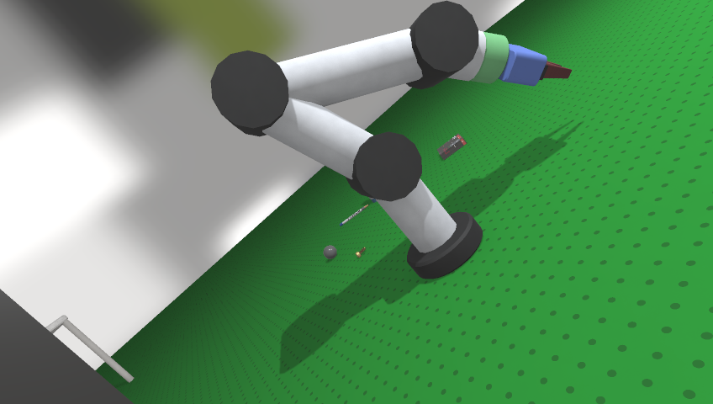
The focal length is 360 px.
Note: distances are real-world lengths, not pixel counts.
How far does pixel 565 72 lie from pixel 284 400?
2.319 feet

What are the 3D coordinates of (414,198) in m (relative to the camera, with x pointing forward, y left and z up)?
(0.537, -0.088, 0.006)

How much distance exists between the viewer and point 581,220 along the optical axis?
1.417ft

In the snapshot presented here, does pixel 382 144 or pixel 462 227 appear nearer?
pixel 382 144

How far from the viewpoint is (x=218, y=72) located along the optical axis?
45.7cm

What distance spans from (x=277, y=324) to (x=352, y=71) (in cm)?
67.0

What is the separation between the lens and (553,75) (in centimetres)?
58.4

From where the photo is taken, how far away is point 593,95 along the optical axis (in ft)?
2.308

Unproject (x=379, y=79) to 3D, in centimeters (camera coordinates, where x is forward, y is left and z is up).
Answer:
(52.6, -3.4, 18.1)

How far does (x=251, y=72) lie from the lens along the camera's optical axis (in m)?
0.465

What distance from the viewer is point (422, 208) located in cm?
54.0

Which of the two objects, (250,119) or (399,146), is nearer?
(250,119)

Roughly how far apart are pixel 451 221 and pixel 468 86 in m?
1.592

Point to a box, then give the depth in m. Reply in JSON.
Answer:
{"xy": [451, 146], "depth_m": 1.059}

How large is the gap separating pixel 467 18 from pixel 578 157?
27.2cm

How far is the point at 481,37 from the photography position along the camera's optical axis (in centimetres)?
54.2

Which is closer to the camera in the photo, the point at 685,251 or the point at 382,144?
the point at 685,251

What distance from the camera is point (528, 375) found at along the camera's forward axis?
315 mm
